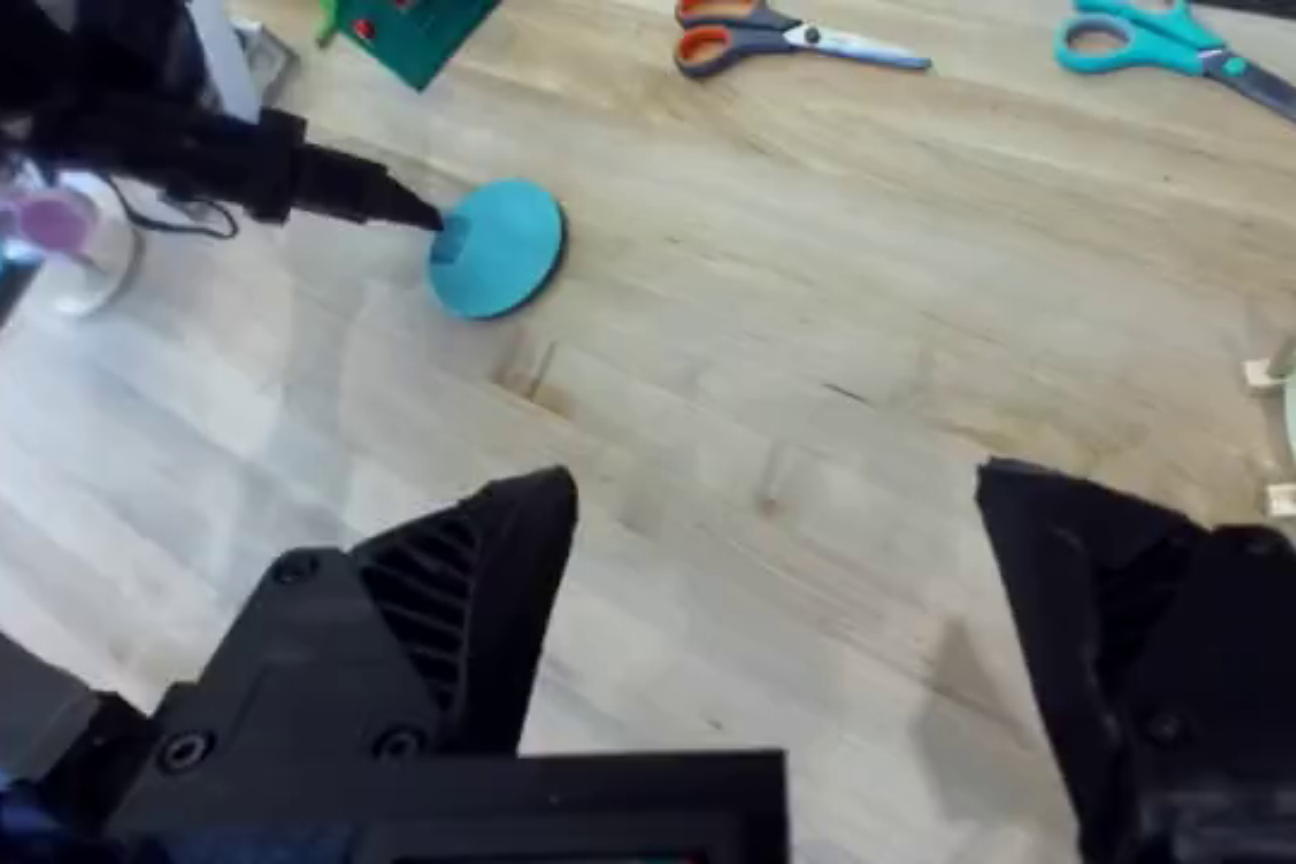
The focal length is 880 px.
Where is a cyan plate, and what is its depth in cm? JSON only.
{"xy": [495, 248], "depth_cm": 66.5}
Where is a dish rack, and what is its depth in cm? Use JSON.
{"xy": [1292, 433], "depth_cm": 45.2}
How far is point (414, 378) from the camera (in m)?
0.656
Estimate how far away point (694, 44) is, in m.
0.659
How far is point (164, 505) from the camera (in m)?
0.698
